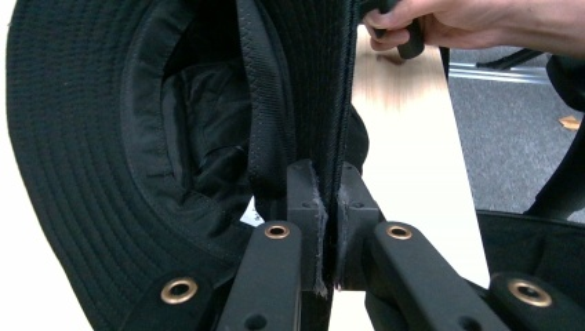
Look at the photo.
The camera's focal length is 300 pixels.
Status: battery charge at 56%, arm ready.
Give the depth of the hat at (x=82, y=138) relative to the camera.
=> 0.191 m
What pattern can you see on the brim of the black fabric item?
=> Closely spaced rows of stitching
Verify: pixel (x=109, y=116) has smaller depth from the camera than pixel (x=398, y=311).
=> no
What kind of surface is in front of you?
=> A light wood-look tabletop
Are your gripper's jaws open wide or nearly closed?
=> Nearly closed
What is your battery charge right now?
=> My battery charge is at 56%.
